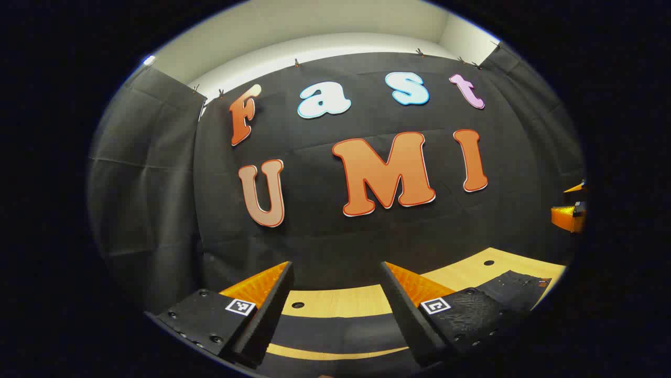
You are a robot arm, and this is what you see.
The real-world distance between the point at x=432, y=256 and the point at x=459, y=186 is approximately 37 cm.
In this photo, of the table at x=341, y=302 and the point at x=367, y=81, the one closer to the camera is the table at x=341, y=302.
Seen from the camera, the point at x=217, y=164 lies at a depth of 75 cm.
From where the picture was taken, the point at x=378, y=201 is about 65 cm away.
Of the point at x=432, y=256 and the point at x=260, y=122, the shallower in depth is the point at x=432, y=256.
